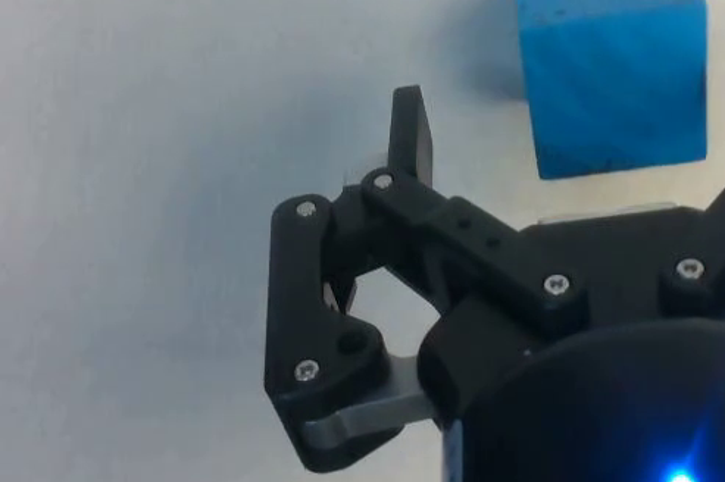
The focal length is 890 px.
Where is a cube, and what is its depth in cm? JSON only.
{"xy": [611, 59], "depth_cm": 23.8}
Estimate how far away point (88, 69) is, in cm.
30.0
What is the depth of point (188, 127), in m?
0.313
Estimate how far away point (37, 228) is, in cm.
33.9
